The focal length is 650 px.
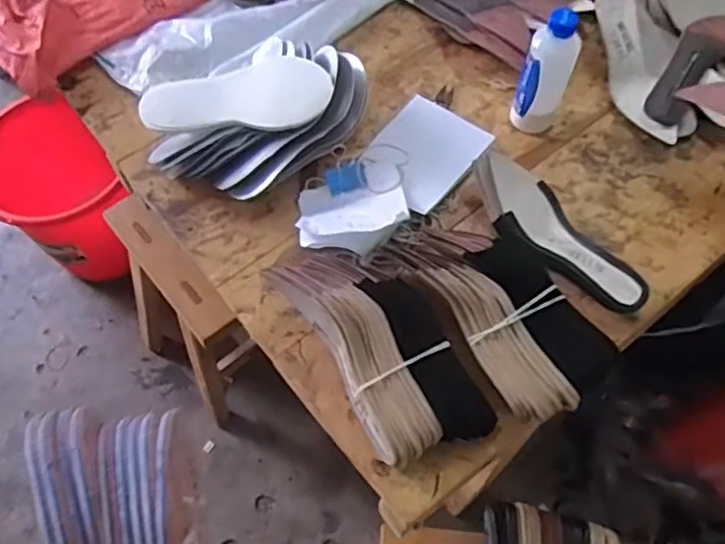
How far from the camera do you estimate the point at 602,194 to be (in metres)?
0.851

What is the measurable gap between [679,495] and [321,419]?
0.922 meters

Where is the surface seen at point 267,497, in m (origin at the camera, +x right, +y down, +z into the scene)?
(-0.196, 0.466, 1.333)

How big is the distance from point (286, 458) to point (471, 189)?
2.564 feet

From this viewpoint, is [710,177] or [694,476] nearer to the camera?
[710,177]

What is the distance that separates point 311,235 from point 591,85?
493 millimetres

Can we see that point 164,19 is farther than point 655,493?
No

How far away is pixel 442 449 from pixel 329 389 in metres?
0.137

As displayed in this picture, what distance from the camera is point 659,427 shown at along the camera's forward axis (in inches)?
52.77

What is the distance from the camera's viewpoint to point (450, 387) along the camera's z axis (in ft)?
2.199

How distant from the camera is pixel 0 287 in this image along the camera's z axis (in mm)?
1582

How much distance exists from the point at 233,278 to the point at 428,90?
1.295 feet

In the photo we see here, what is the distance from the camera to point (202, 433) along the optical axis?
4.509 feet

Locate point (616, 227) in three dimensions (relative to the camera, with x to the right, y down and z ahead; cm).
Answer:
(31.5, -5.5, 82.6)

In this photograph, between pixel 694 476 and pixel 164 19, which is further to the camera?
pixel 694 476

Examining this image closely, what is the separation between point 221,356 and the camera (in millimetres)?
1274

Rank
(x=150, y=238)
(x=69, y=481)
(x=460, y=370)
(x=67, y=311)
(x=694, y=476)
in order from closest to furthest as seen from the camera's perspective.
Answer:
1. (x=69, y=481)
2. (x=460, y=370)
3. (x=150, y=238)
4. (x=694, y=476)
5. (x=67, y=311)

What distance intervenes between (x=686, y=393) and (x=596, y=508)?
28.6cm

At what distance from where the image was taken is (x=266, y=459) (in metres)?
1.368

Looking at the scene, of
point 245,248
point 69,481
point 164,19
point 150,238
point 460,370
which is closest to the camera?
point 69,481

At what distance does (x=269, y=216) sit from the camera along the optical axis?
2.748 ft

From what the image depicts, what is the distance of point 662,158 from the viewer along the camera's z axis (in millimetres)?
880

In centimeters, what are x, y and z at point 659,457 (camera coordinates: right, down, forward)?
(59.4, 37.2, 133.4)
